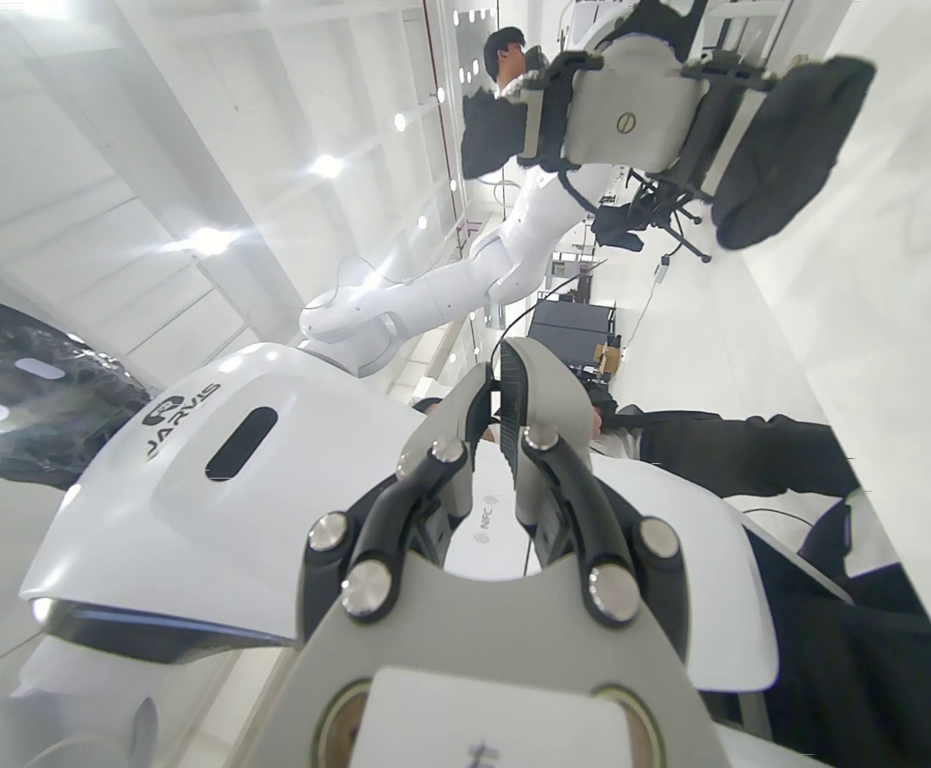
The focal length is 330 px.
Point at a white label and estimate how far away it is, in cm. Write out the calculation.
Pixel: (422, 718)
Opposite edges: (364, 717), (625, 717)
Size in the image = 625 - 364 = 261 px
Real size ≈ 3.8 cm
Depth = focal length · real size / size in the image = 330 · 3.8 / 261 = 4.8 cm
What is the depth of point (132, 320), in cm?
305.7
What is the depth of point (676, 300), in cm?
287.8
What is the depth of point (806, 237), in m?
0.311
